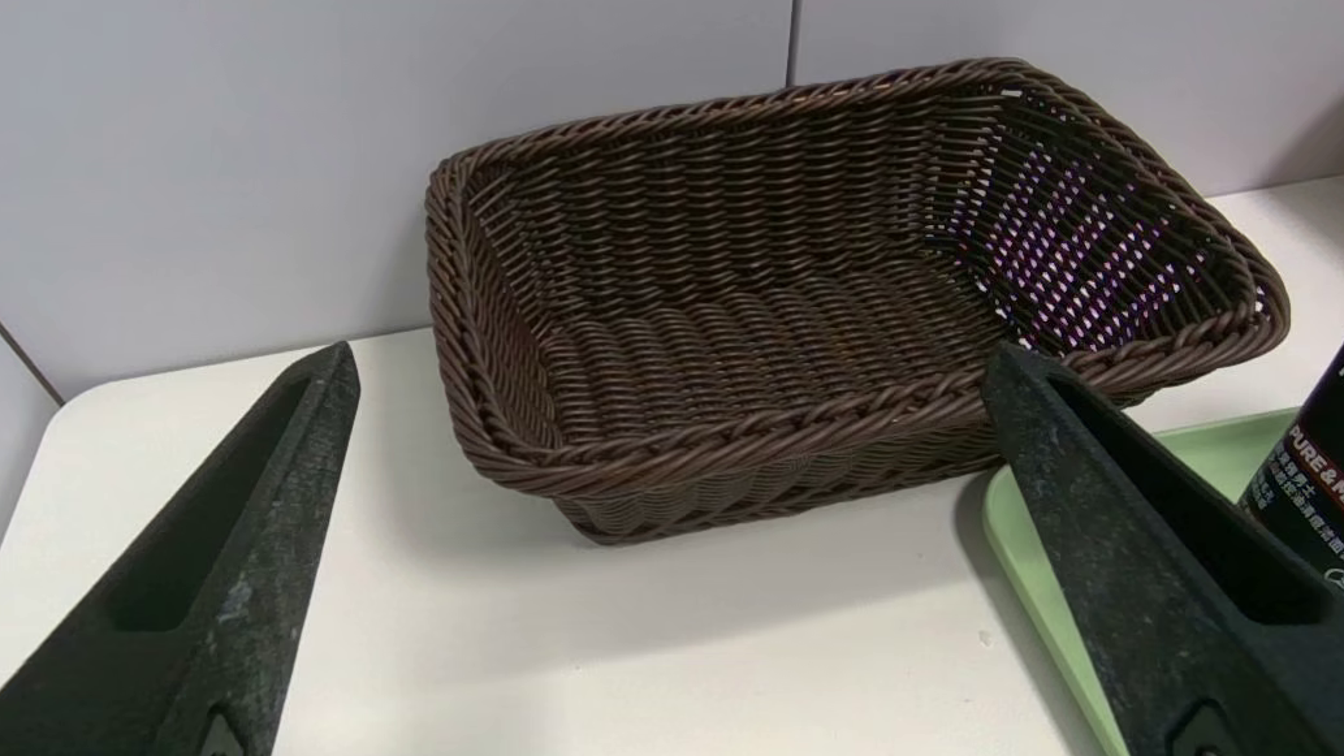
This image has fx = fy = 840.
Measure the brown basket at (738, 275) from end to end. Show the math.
Physical span ~ 29.7 cm
Opposite edges: (440, 360), (1226, 221)
Span in pixels = sqrt((1226 - 440)**2 + (360 - 221)**2) = 798 px
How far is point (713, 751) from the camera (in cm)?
29.7
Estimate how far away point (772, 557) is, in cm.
34.7
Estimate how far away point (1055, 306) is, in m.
0.385
